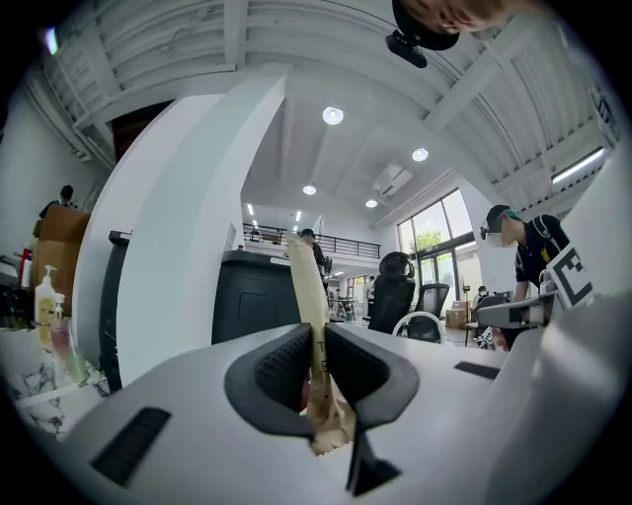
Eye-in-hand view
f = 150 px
Query: What's the z-distance of the spot at x=355, y=118 from the camera?
Result: Roughly 3.12 metres
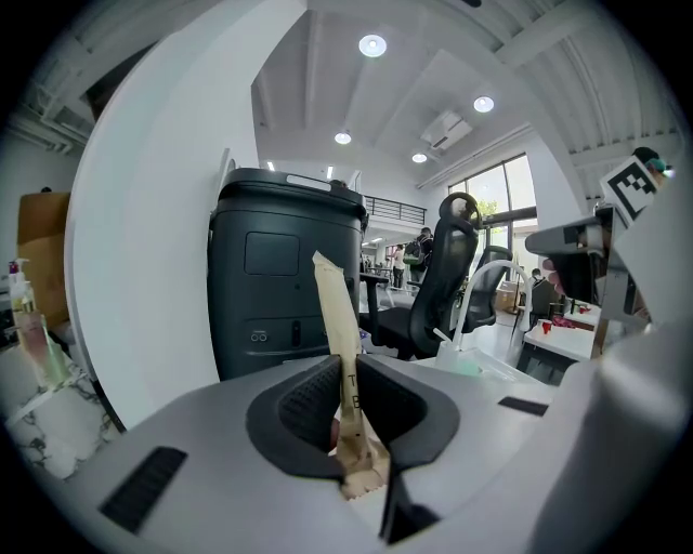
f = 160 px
Query: What's the z-distance of the spot at x=416, y=224 from the camera?
Result: Roughly 6.23 metres
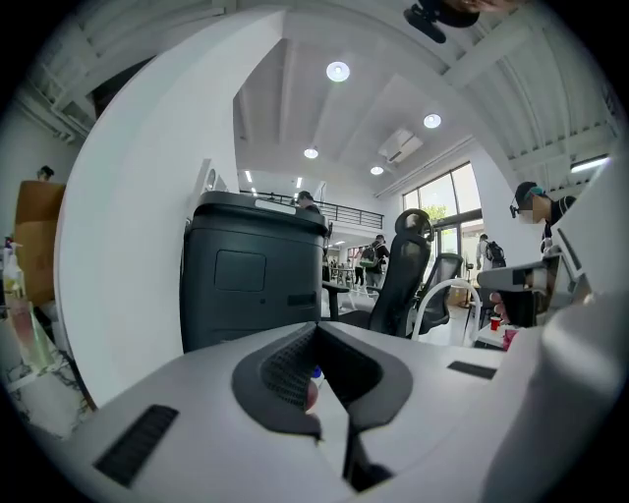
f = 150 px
Query: What's the z-distance of the spot at x=285, y=236 from the camera?
Result: Roughly 0.50 metres
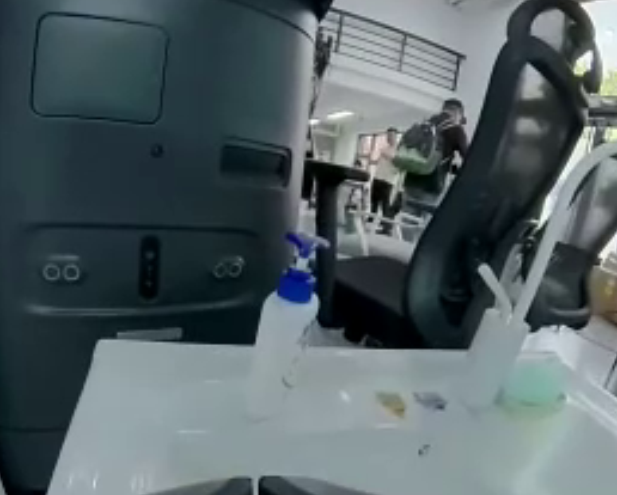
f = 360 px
Query: What's the z-distance of the spot at x=271, y=249 from the camera?
Result: Roughly 0.56 metres
